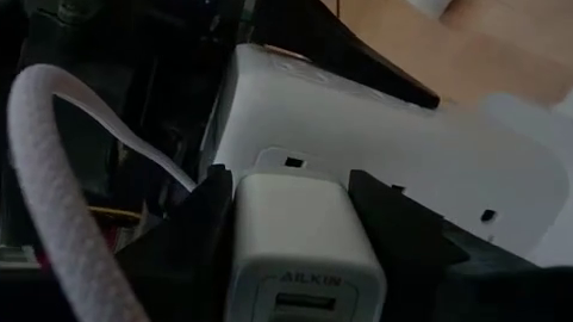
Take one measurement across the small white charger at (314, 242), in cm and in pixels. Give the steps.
True size ~ 2.5 cm
Edge pixels: (234, 242), (368, 242)
Size in the image = 368 - 234 = 134 px
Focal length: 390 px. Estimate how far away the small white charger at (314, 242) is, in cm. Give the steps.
Distance from the camera = focal length * true size / size in the image = 390 * 2.5 / 134 = 7.3 cm
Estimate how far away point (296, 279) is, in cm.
6.7
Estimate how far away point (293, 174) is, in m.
0.096
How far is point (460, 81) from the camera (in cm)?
22.8
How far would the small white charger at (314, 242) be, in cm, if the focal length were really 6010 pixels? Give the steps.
Distance from the camera = focal length * true size / size in the image = 6010 * 2.5 / 134 = 112.1 cm
